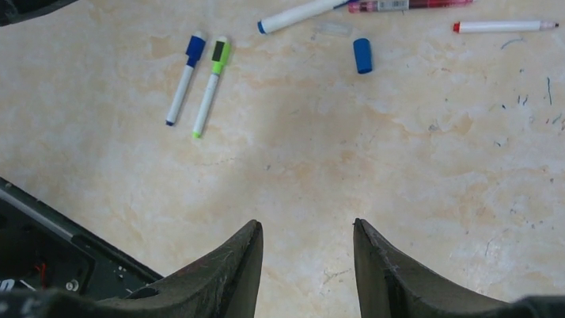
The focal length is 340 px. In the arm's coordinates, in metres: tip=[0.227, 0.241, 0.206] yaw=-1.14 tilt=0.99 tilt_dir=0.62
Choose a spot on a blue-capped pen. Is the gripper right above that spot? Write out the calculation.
Blue-capped pen: pixel (197, 43)
Where the gripper would land: (363, 218)
Offset right in the picture ≈ -0.181 m
Offset up in the picture ≈ 0.190 m
Picture right, in the arm's axes = (cos(yaw), sin(yaw)) = (cos(-1.14), sin(-1.14)) = (0.418, -0.909)
Picture up, in the arm's axes = (-sin(yaw), cos(yaw)) = (0.909, 0.418)
Move = offset right · picture right + offset up · picture up = -0.181 · (0.418, -0.909) + 0.190 · (0.909, 0.418) = (0.097, 0.244) m
Target = tip + move = (0.227, 0.241) + (0.097, 0.244) = (0.324, 0.485) m
Length of the move = √(0.097² + 0.244²) = 0.263 m
Lined up (within 0.02 m)? 0.263 ≥ 0.02, so no
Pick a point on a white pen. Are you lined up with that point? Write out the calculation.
White pen: pixel (222, 47)
Where the gripper would land: (363, 218)
Offset right in the picture ≈ -0.149 m
Offset up in the picture ≈ 0.182 m
Picture right, in the arm's axes = (cos(yaw), sin(yaw)) = (cos(-1.14), sin(-1.14)) = (0.418, -0.909)
Picture up, in the arm's axes = (-sin(yaw), cos(yaw)) = (0.909, 0.418)
Move = offset right · picture right + offset up · picture up = -0.149 · (0.418, -0.909) + 0.182 · (0.909, 0.418) = (0.103, 0.212) m
Target = tip + move = (0.227, 0.241) + (0.103, 0.212) = (0.330, 0.453) m
Length of the move = √(0.103² + 0.212²) = 0.236 m
Lined up (within 0.02 m)? 0.236 ≥ 0.02, so no
